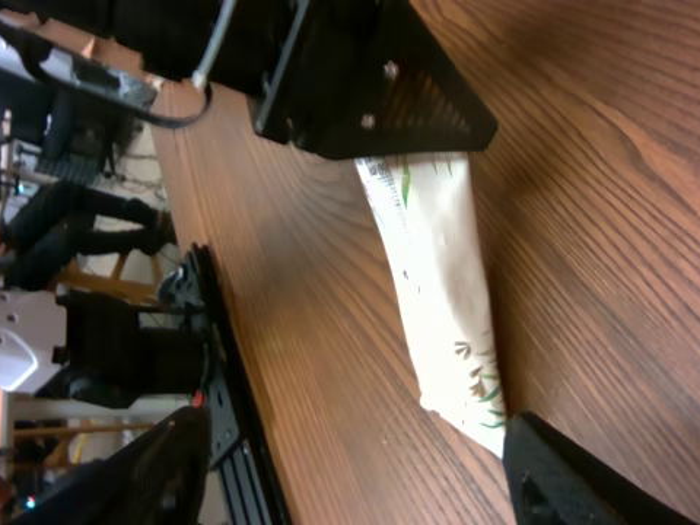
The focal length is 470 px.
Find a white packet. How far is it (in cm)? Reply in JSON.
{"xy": [417, 188], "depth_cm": 23.0}
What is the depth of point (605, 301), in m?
0.239
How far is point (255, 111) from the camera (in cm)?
19.0
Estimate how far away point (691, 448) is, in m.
0.202
